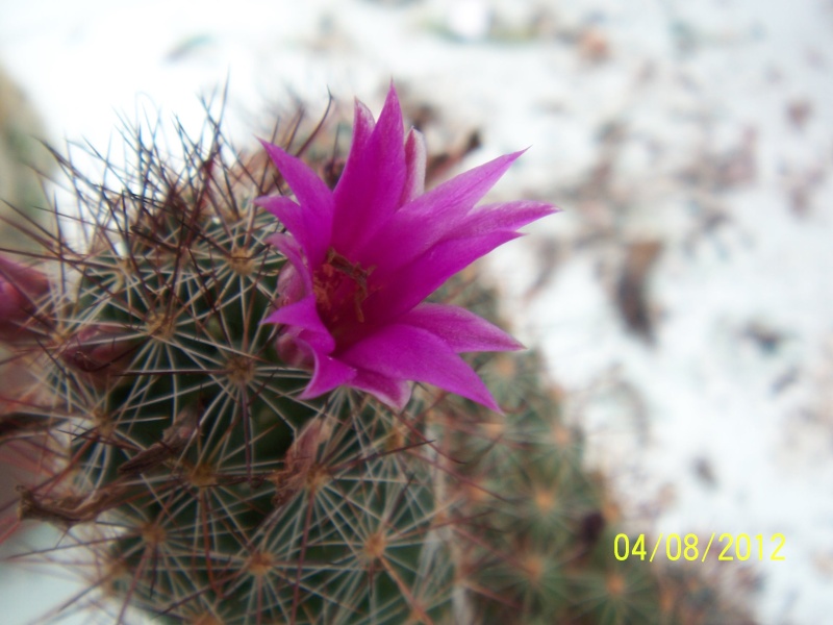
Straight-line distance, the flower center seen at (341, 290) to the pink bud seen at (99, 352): 1 inch.
